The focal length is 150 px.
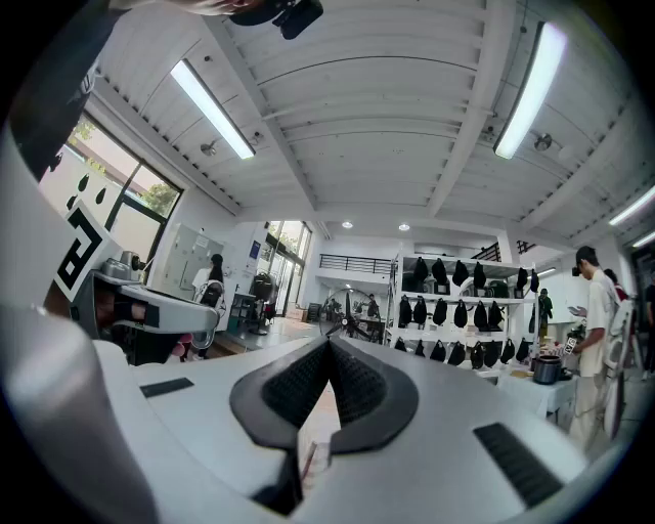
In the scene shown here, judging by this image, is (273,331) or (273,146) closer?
(273,146)

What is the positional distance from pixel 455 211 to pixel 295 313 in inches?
236.66

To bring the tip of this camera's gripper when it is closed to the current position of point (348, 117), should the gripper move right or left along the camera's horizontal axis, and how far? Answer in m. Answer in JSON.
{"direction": "right", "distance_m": 0.179}

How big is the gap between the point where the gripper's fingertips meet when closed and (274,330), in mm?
4273

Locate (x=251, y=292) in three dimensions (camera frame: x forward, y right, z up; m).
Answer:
(3.807, -2.129, -0.852)

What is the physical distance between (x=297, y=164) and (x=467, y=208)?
2.750m

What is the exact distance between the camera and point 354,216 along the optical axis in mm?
2503

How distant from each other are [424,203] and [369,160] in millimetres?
1188

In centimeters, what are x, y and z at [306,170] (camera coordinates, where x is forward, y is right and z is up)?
(201.7, -35.3, 128.9)

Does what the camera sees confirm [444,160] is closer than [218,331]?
Yes

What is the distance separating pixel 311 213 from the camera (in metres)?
2.721

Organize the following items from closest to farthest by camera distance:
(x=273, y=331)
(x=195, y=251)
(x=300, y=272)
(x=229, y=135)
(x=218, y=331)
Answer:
(x=229, y=135)
(x=195, y=251)
(x=218, y=331)
(x=273, y=331)
(x=300, y=272)

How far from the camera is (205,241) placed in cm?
215.6

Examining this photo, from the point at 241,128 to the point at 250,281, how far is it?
342.0cm

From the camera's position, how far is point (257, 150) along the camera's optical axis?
5.518 feet

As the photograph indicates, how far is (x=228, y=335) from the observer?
2.424 meters

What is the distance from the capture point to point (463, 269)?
4.433 ft

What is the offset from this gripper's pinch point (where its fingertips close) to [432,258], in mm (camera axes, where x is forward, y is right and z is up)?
(1413, 1117, 74)

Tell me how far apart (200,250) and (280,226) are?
3346mm

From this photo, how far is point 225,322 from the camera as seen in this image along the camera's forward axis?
254.3 centimetres

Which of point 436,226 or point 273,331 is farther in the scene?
point 273,331

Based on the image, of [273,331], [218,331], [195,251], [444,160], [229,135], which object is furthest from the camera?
[273,331]

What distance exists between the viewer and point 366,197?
7.784 feet

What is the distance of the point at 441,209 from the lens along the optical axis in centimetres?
215.8

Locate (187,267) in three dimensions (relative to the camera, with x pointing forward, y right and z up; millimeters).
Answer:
(1885, -2220, -114)

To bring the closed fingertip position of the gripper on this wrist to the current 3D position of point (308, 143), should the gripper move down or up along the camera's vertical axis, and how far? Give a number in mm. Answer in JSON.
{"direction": "up", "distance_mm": 1447}

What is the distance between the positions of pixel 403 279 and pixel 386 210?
4.160 ft
